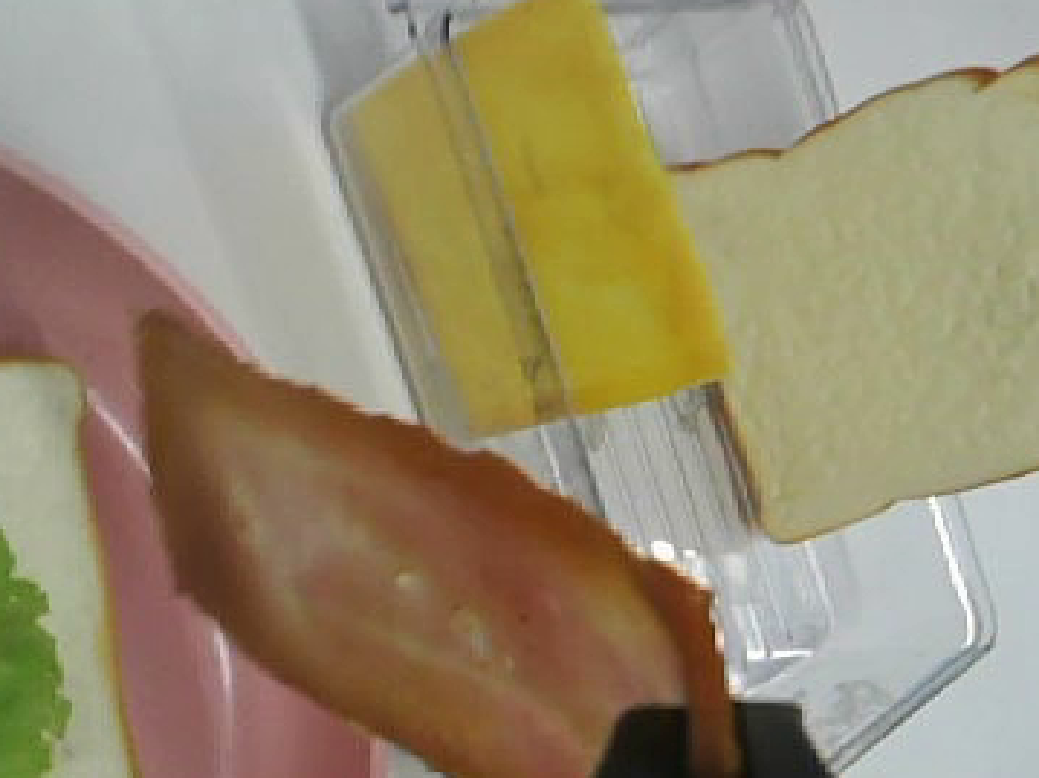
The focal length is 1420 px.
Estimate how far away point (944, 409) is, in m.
0.365
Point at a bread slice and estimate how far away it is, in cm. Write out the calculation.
Pixel: (973, 279)
Endpoints: (904, 89), (1017, 472)
Size in the image = √((1017 − 904)² + (472 − 89)²) = 399 px
Physical size ≈ 10.0 cm
Distance from the camera = focal length × physical size ÷ size in the image = 1420 × 10.0 ÷ 399 = 35.6 cm
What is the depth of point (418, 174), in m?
0.302
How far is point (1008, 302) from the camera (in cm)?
35.4
